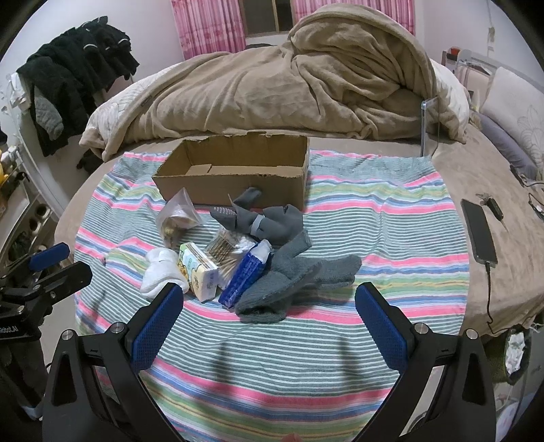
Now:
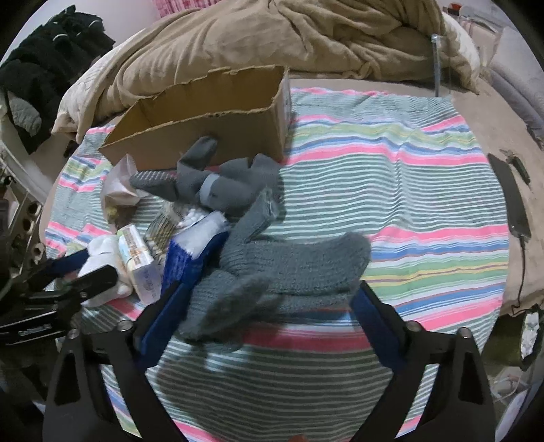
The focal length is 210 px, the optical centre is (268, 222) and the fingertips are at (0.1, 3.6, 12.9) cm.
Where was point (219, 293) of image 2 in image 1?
[278, 282]
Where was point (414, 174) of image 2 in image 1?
[393, 221]
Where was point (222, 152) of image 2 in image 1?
[262, 199]
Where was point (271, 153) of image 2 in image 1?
[296, 204]
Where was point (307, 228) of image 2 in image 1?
[319, 255]
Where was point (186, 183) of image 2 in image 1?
[243, 219]
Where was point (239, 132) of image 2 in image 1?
[278, 188]
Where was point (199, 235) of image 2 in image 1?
[262, 251]
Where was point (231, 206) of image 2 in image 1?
[271, 237]
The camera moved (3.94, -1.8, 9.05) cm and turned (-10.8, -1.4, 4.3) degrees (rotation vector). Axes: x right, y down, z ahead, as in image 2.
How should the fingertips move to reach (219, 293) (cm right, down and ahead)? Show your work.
In image 1: (278, 282)
Lens distortion: small
Without the rotation = (278, 282) rotated by (10.8, 1.4, -4.3) degrees = (286, 240)
Disparity in x = 286 - 219 = 67 px
Pixels from centre = 286 - 268 = 18 px
Depth = (focal length × move right - pixels from centre × move ahead) / disparity = (210 × 3.94 - 18 × 9.05) / 67 = (827.4 - 162.9) / 67 = 664.5 / 67 = 9.9 cm
Right of the camera ≈ -2.5 cm
Down from the camera ≈ 3.6 cm
Offset = (right, down, depth) - fingertips = (-2.5, 3.6, 9.9) - (0.1, 3.6, 12.9) = (-2.6, 0.0, -3.0) cm
If I closed now, would that point be between the fingertips? maybe
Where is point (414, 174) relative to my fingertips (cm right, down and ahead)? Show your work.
In image 1: (393, 221)
Lens distortion: too large to triangulate
Depth ≈ 18.0 cm
Right of the camera ≈ 15.5 cm
Down from the camera ≈ -5.1 cm
Offset = (right, down, depth) - fingertips = (15.5, -5.1, 18.0) - (0.1, 3.6, 12.9) = (15.4, -8.7, 5.1) cm
If I closed now, would that point be between the fingertips? no
